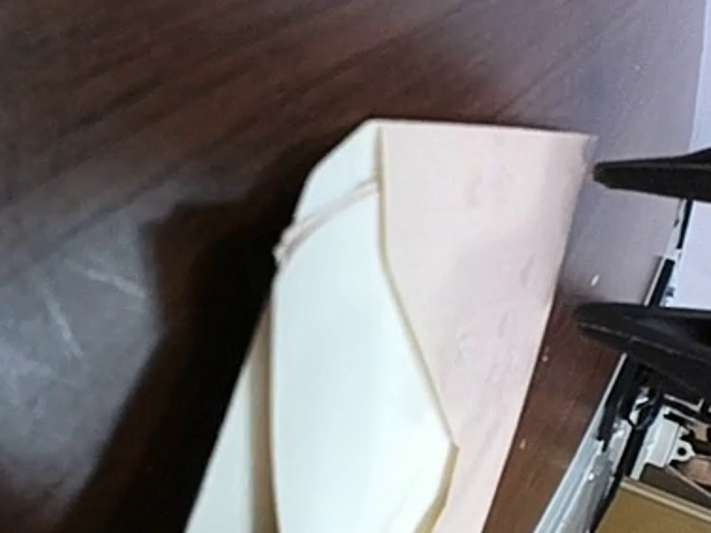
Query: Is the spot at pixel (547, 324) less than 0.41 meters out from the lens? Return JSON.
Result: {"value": true}
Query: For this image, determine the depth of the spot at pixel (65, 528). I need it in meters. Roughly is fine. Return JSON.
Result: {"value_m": 0.06}
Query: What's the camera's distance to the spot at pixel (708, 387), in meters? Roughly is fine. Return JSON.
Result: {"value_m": 0.16}
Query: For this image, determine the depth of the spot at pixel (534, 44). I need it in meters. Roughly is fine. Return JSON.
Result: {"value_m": 0.13}
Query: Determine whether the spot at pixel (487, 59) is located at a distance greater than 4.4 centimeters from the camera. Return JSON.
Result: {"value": true}
